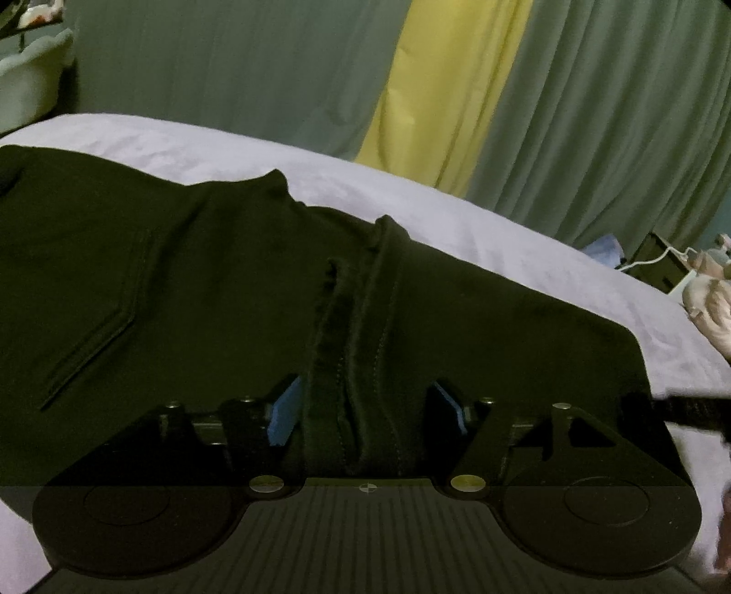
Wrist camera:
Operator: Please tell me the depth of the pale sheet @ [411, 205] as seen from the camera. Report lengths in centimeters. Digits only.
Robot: 38.1
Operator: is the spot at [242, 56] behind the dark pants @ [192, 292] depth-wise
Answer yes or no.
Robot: Yes
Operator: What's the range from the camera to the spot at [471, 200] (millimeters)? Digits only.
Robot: 1097
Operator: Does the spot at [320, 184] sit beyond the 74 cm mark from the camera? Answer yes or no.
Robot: No
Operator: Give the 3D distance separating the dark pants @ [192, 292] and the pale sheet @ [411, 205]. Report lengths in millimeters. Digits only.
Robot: 278
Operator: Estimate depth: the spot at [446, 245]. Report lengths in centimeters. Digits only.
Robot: 33.2
